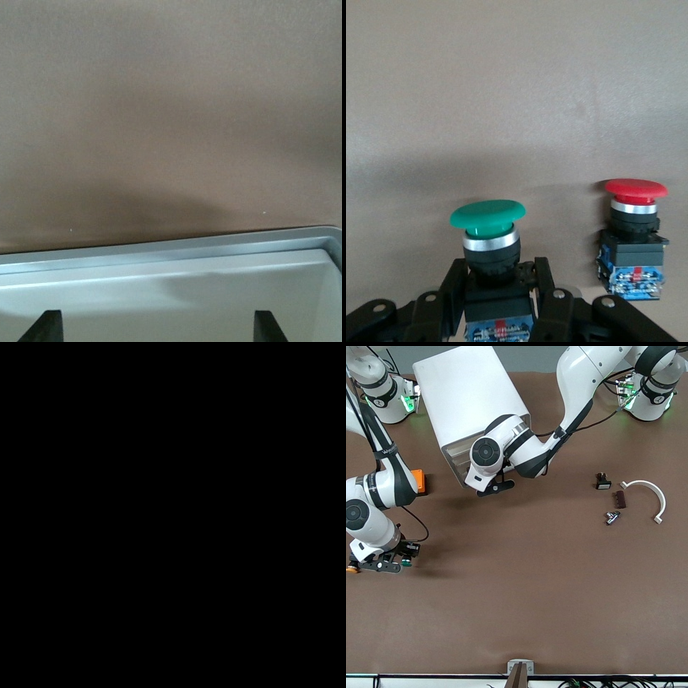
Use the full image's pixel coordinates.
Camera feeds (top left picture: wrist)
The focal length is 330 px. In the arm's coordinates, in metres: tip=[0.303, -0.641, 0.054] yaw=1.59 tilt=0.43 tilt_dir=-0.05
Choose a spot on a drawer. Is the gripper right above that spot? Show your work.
Drawer: pixel (159, 252)
Spot straight below the gripper: (158, 330)
Error right in the picture ≈ -0.002 m
Error up in the picture ≈ 0.012 m
Picture right, in the arm's axes = (cos(yaw), sin(yaw)) = (cos(1.59), sin(1.59)) = (-0.019, 1.000)
Picture up, in the arm's axes = (-sin(yaw), cos(yaw)) = (-1.000, -0.019)
Move = error right * picture right + error up * picture up = -0.002 * (-0.019, 1.000) + 0.012 * (-1.000, -0.019) = (-0.012, -0.002) m
New position = tip + move = (0.303, -0.641) + (-0.012, -0.002) = (0.291, -0.643) m
Length of the move = sqrt((-0.012)^2 + (-0.002)^2) = 0.012 m
Lined up (within 0.02 m)? 0.012 < 0.02, so yes
